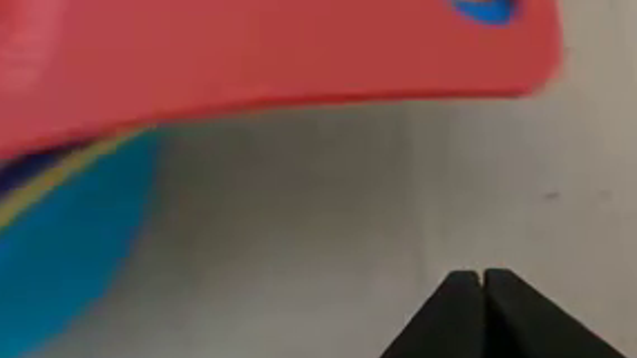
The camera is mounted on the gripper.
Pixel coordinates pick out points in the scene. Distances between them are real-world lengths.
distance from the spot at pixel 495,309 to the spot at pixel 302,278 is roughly 2.2 inches
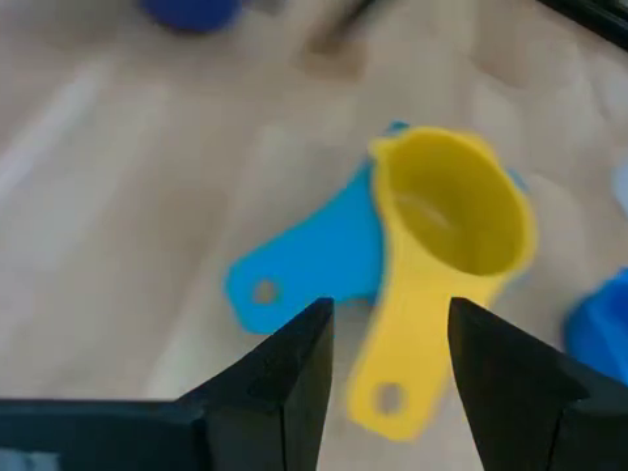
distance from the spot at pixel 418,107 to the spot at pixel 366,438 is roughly 8.9 inches
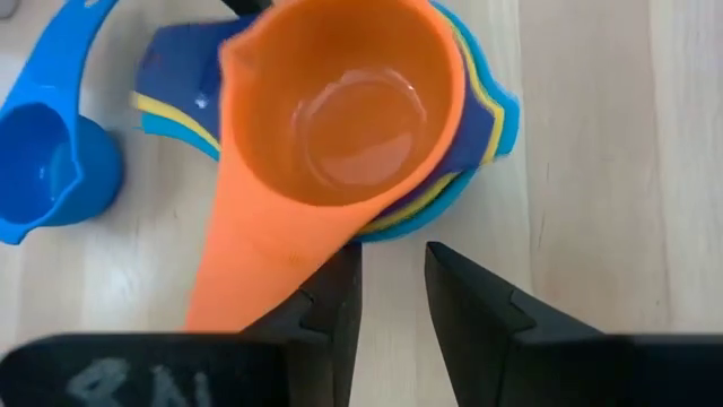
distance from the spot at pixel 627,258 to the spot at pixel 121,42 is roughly 11.1 inches
